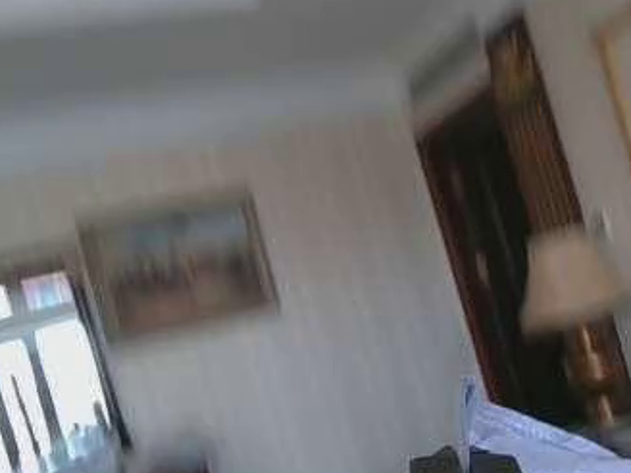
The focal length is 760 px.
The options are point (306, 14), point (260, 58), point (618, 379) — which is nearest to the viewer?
point (618, 379)

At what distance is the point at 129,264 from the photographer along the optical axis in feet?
11.795

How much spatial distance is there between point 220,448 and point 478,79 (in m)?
2.079

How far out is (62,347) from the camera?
341.2 centimetres

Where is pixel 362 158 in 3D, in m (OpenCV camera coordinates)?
(0.255, -0.408, 4.048)

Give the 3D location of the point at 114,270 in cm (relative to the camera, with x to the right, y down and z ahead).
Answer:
(-89.7, 15.8, 357.0)

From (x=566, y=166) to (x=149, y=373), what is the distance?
205.7 centimetres

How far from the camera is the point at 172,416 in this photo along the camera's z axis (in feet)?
11.573

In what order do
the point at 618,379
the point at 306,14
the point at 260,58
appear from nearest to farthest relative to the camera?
the point at 618,379 < the point at 306,14 < the point at 260,58

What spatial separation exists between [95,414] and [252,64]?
1.743 m

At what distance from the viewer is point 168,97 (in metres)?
3.810

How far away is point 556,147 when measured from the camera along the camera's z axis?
3.004 metres

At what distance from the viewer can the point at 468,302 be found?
13.131 ft

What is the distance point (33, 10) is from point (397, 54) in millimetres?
1908

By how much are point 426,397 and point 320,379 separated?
23.05 inches

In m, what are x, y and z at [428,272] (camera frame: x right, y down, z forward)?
(0.606, 0.191, 4.036)

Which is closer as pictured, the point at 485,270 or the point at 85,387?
the point at 85,387

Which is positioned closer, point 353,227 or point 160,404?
point 160,404

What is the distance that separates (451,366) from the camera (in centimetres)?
396.5

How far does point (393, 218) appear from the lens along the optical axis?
403.4cm

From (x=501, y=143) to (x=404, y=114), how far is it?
26.32 inches

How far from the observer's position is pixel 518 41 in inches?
121.51

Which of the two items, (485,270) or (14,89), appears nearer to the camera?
(14,89)
